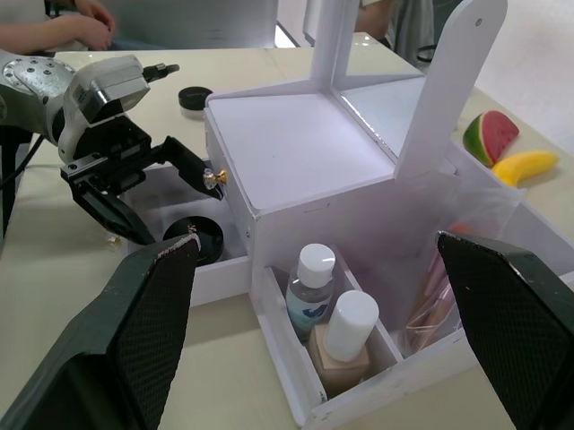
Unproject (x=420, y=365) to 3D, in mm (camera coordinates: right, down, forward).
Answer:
(78, 91, 209)

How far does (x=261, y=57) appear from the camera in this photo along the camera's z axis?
2.311ft

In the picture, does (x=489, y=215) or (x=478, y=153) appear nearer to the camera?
(x=489, y=215)

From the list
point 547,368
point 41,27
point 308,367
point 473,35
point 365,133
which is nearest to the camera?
point 547,368

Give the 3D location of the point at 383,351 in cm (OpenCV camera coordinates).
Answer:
(6.1, 9.1, 23.0)

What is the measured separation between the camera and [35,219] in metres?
0.364

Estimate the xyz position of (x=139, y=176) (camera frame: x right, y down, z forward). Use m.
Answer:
(-0.133, -0.031, 0.309)

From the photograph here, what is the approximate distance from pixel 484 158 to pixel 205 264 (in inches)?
17.08

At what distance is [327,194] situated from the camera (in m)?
0.247

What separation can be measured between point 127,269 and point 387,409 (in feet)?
0.875

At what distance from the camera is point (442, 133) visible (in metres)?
0.245

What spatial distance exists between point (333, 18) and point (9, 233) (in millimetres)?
379

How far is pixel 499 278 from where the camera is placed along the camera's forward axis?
7.5 centimetres

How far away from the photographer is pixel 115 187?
29.2cm

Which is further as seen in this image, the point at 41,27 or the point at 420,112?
the point at 41,27

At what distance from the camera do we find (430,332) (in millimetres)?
241

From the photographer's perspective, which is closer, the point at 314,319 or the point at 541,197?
the point at 314,319

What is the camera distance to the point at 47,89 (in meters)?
0.281

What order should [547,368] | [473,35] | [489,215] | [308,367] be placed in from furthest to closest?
[489,215]
[308,367]
[473,35]
[547,368]

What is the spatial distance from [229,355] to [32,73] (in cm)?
28.2

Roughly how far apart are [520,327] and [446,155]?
254mm

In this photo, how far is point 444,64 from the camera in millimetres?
201

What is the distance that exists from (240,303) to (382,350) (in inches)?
5.49
